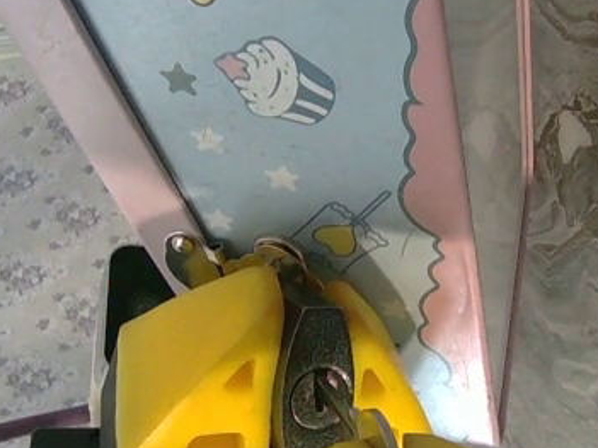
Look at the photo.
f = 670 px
> how far away is the padlock near (314, 387) from the camera in this shot
(A) 340 mm (B) 111 mm (C) 194 mm
(B) 111 mm
> How much greater is the camera distance to the spot at (120, 310) than to the spot at (302, 431)?
(A) 51 mm (B) 29 mm (C) 88 mm
(C) 88 mm
> whats closer to the camera the spot at (316, 421) or the spot at (70, 186)
(A) the spot at (316, 421) (B) the spot at (70, 186)
(A) the spot at (316, 421)
> Would the spot at (321, 225) be more than 60 mm from the camera in this shot?
(A) Yes (B) No
(A) Yes
